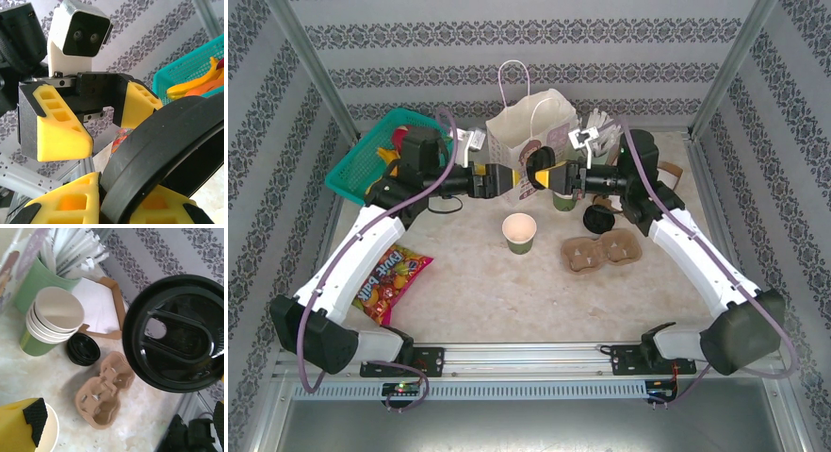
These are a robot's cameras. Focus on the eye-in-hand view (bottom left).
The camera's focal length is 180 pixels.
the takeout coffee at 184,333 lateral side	right
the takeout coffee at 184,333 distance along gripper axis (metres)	0.048
